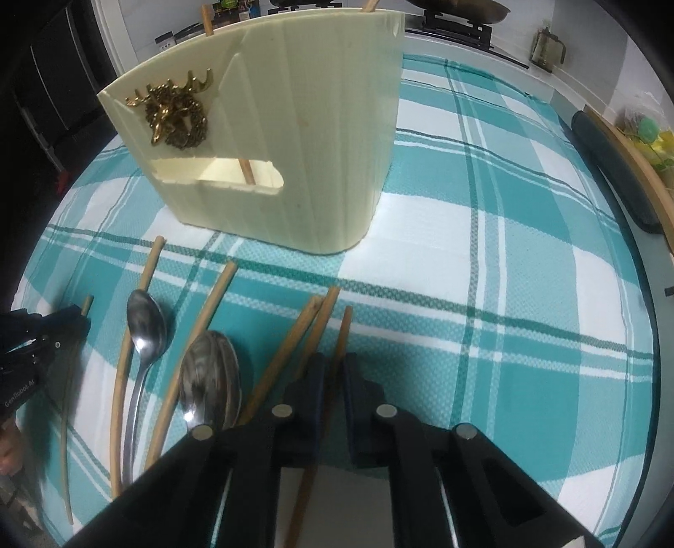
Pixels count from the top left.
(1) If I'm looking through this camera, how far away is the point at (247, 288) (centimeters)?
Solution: 14.3 cm
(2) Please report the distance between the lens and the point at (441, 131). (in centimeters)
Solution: 20.2 cm
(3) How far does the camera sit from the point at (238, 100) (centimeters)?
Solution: 6.7 cm
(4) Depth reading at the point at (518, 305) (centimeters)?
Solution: 12.8 cm
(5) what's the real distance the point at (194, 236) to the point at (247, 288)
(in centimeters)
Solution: 6.5 cm
